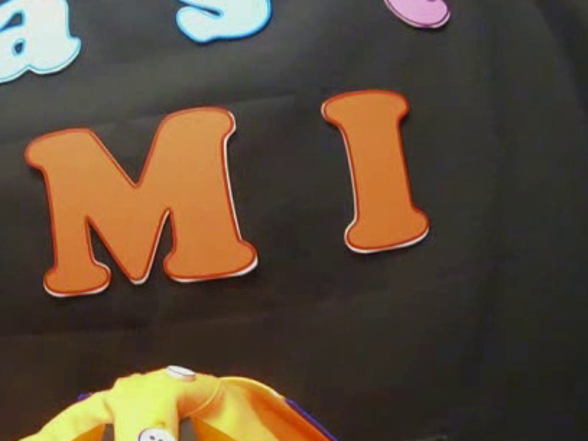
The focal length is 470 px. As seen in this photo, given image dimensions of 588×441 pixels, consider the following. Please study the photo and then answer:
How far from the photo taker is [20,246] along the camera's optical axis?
70.8 centimetres

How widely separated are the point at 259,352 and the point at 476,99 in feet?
2.286

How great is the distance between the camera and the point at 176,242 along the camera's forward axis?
752mm

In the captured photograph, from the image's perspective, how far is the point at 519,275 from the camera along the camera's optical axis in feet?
2.827

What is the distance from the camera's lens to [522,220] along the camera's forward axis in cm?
87.0

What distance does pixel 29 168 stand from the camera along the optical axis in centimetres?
71.8

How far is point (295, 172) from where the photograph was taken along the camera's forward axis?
2.609 feet

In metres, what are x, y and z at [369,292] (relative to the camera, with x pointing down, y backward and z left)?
(0.142, -0.806, -0.137)

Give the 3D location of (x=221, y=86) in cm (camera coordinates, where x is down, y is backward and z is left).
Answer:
(-27.2, -78.7, 11.7)

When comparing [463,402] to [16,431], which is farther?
[463,402]

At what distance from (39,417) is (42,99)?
27.26 inches

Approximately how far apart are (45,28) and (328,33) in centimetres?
55.5

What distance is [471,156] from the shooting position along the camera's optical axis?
0.860m

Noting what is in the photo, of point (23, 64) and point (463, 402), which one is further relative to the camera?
point (463, 402)

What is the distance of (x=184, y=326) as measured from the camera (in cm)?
74.9

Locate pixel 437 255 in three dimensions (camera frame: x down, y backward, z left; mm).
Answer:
(70, -832, -270)

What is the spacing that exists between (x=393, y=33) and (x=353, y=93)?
190 millimetres

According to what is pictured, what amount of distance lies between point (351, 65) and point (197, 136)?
33.4 centimetres

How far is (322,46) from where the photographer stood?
0.826 metres

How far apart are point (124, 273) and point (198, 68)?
1.435ft
